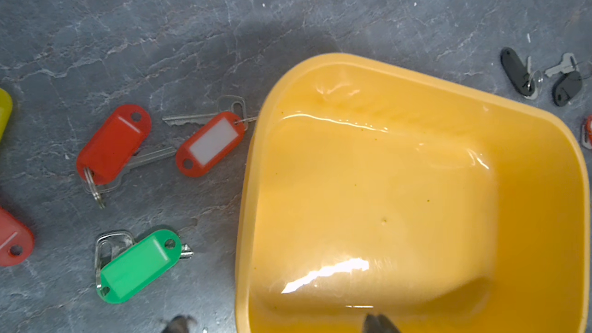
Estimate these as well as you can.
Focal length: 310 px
In the real world, how wide is the red-tagged key at (217, 137)? Answer: about 2.2 centimetres
what length is the red-tagged key at (217, 137) Answer: about 4.9 centimetres
Determine the distance from the red-tagged key at (217, 137) to the green-tagged key at (131, 262). Answer: about 8.4 centimetres
